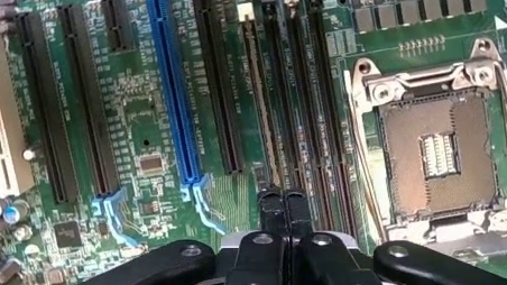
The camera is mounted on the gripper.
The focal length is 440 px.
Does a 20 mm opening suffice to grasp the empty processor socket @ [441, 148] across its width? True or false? False.
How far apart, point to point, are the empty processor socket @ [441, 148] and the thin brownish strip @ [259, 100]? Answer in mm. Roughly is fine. They're about 88 mm apart.
